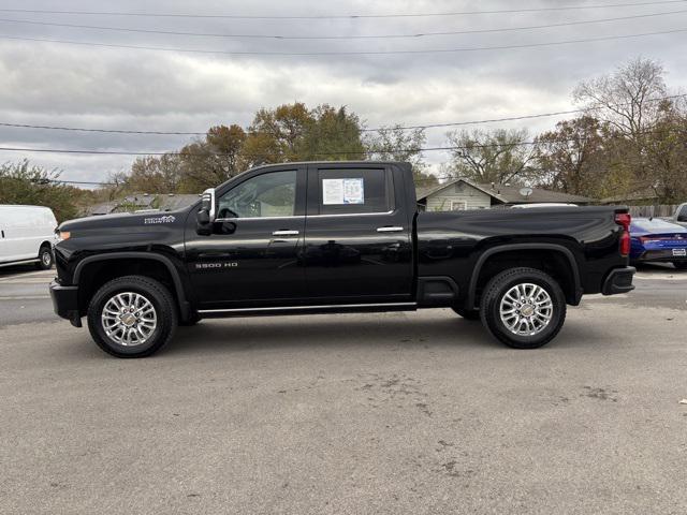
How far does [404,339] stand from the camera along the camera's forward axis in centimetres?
622

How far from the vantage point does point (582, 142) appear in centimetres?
5738

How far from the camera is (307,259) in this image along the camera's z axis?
214 inches

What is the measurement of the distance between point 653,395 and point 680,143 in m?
37.0

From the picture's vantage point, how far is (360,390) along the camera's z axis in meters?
4.50

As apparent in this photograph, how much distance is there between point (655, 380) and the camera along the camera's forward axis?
461 cm

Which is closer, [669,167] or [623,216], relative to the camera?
[623,216]

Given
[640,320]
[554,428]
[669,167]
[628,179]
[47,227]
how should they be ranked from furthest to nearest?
1. [628,179]
2. [669,167]
3. [47,227]
4. [640,320]
5. [554,428]

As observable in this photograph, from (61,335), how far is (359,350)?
393cm

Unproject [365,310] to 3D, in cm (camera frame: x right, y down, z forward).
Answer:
(23, 56, 569)

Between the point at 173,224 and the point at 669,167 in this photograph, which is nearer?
the point at 173,224

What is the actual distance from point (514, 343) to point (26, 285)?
11749 millimetres

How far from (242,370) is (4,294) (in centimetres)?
861

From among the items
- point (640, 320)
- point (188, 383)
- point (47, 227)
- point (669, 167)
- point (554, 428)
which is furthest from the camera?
point (669, 167)

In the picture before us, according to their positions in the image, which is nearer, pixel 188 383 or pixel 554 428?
pixel 554 428

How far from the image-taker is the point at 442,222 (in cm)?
560

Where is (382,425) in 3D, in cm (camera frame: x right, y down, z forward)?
(27, 118, 376)

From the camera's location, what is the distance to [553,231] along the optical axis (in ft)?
18.3

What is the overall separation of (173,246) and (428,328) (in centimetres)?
326

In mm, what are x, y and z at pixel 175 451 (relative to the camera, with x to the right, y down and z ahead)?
(-1067, 1231, 3412)

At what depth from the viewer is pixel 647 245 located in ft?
40.9

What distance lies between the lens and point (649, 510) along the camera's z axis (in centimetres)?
267

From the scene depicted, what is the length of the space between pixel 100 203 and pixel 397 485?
78.5 meters
